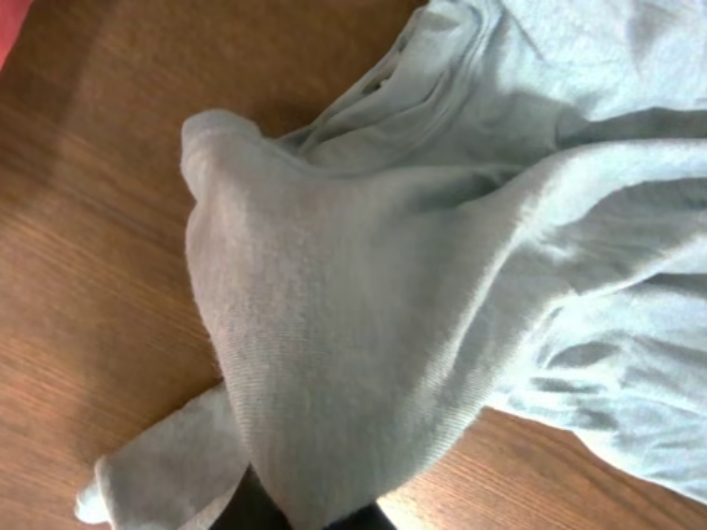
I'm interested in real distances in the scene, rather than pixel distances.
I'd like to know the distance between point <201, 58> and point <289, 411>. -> 143 mm.
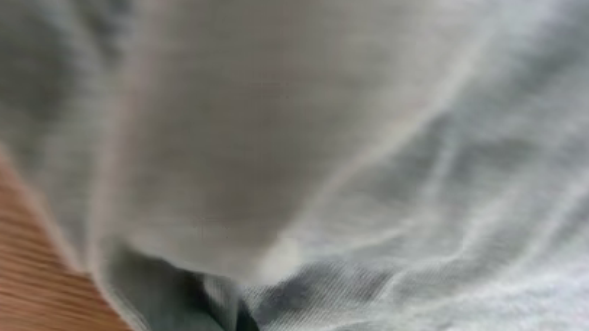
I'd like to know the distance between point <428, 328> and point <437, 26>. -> 63 mm.
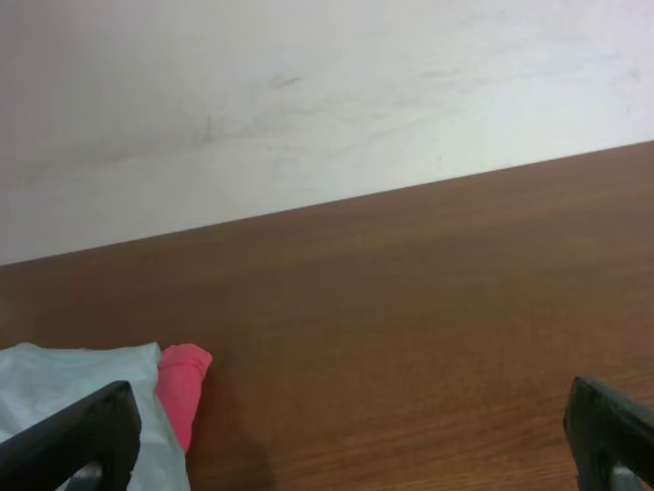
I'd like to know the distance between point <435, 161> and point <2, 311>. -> 575 mm.
